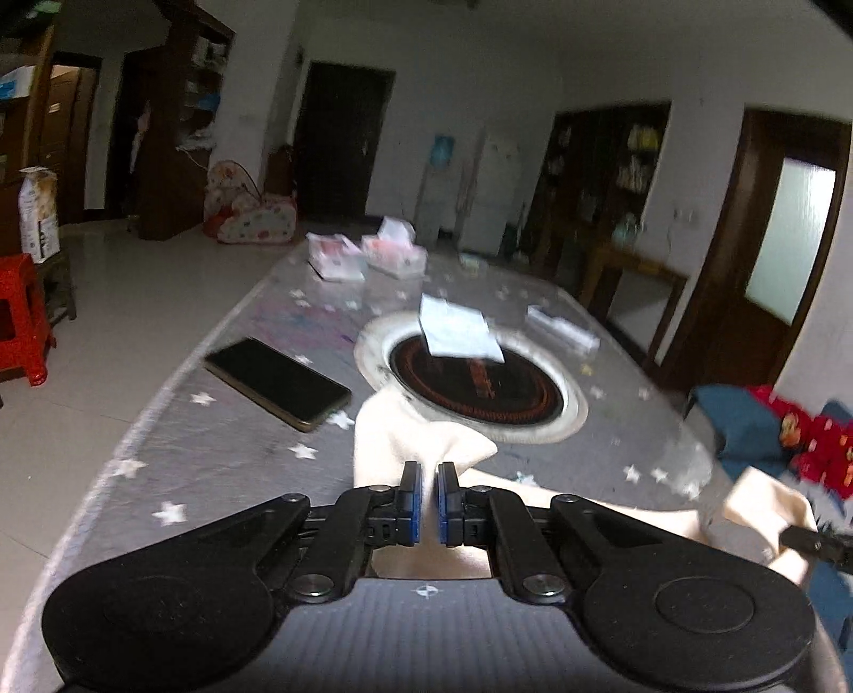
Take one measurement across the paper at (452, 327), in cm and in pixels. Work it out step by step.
Physical size ≈ 12.0 cm
Endpoints: (418, 324), (490, 331)
Apparent size = √((490 − 418)² + (331 − 324)²) = 72 px
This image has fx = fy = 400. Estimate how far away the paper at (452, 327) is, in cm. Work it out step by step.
Distance = focal length × physical size / apparent size = 400 × 12.0 / 72 = 66.7 cm
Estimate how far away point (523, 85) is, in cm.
382.2
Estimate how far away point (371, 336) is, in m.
0.546
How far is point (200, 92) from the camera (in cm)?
253.2
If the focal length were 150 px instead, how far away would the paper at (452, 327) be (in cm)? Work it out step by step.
Distance = focal length × physical size / apparent size = 150 × 12.0 / 72 = 25.0 cm
